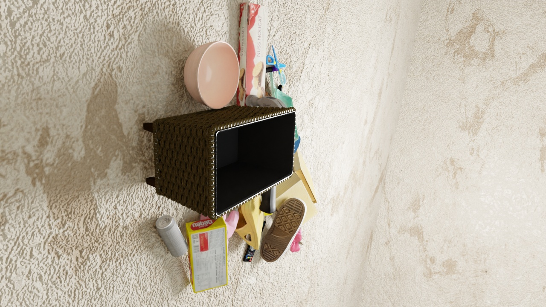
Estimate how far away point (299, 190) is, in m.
1.350
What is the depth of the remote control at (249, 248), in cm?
126.3
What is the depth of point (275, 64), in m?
1.167
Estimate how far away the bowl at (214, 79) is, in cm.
88.4
